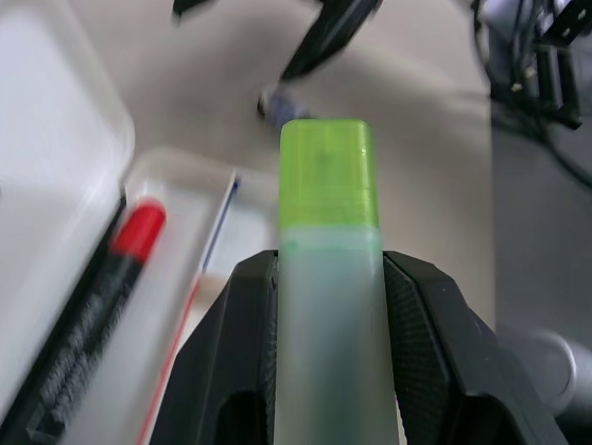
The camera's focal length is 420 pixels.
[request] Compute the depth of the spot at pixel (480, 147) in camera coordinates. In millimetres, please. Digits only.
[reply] 283
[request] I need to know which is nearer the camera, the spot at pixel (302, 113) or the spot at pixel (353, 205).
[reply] spot at pixel (353, 205)
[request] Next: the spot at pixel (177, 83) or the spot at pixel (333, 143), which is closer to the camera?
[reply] spot at pixel (333, 143)
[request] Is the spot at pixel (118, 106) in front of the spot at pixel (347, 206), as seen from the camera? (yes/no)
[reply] No
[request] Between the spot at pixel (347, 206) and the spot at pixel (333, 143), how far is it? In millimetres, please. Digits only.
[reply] 19
